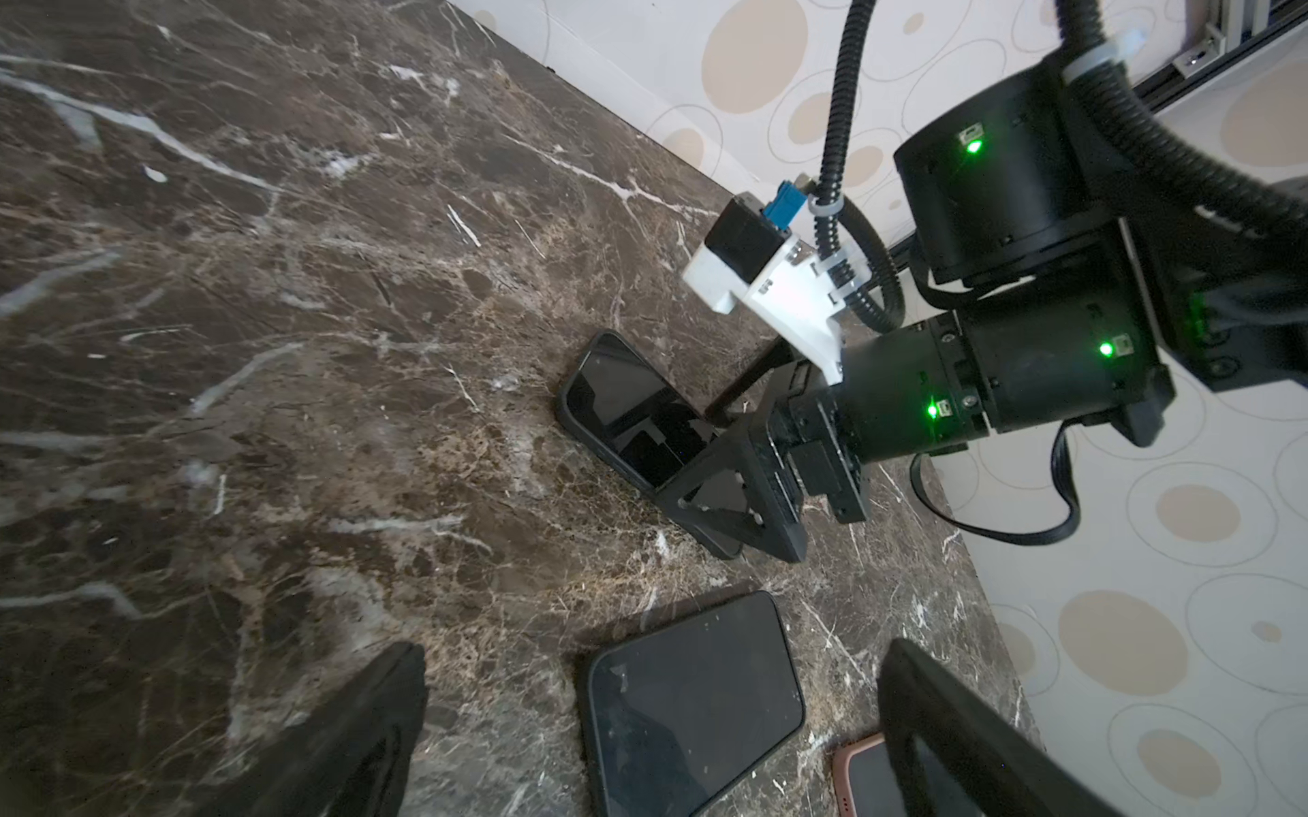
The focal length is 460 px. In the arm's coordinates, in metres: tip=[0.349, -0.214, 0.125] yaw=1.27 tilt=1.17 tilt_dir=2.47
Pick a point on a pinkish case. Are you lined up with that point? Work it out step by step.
Pinkish case: at (860, 774)
Spot straight below the gripper: (440, 695)
Gap right in the image ≈ 0.261 m
Gap up in the image ≈ -0.037 m
Image right, in the arm's axes = (cos(yaw), sin(yaw)) = (cos(1.27), sin(1.27)) = (0.296, 0.955)
Image up, in the arm's axes = (-sin(yaw), cos(yaw)) = (-0.955, 0.296)
Move = gap right × image right + gap up × image up = 0.261 × (0.296, 0.955) + (-0.037) × (-0.955, 0.296) = (0.113, 0.238) m
Target = tip + move = (0.349, -0.214) + (0.113, 0.238) = (0.462, 0.024) m
Length of the move = √(0.113² + 0.238²) = 0.263 m
Lined up (within 0.02 m)? 0.263 ≥ 0.02, so no
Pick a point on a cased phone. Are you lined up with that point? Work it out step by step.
Cased phone: at (621, 403)
Spot straight below the gripper: (440, 695)
Gap right in the image ≈ 0.071 m
Gap up in the image ≈ 0.142 m
Image right, in the arm's axes = (cos(yaw), sin(yaw)) = (cos(1.27), sin(1.27)) = (0.296, 0.955)
Image up, in the arm's axes = (-sin(yaw), cos(yaw)) = (-0.955, 0.296)
Move = gap right × image right + gap up × image up = 0.071 × (0.296, 0.955) + 0.142 × (-0.955, 0.296) = (-0.115, 0.110) m
Target = tip + move = (0.349, -0.214) + (-0.115, 0.110) = (0.234, -0.104) m
Length of the move = √((-0.115)² + 0.110²) = 0.159 m
Lined up (within 0.02 m)? 0.159 ≥ 0.02, so no
